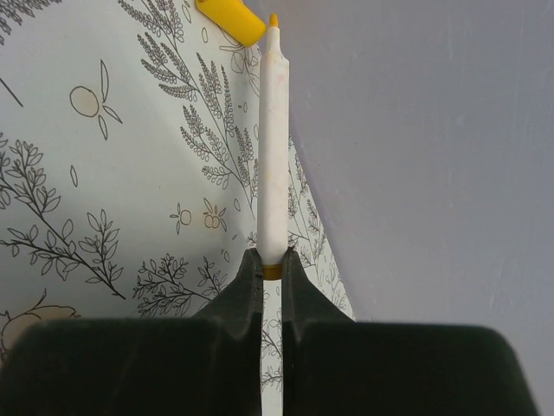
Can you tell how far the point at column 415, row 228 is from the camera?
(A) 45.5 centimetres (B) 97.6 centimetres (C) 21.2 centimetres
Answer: (C)
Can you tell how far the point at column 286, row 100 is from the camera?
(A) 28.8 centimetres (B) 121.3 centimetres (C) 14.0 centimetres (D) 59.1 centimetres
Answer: (C)
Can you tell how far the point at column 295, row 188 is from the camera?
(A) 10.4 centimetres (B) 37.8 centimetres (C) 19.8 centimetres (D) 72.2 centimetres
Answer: (C)
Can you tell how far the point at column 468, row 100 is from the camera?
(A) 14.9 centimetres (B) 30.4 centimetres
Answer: (A)
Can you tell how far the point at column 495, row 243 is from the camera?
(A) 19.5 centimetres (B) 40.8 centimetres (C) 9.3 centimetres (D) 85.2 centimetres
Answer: (A)
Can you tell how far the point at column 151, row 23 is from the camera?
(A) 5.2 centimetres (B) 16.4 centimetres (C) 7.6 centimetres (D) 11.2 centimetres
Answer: (D)
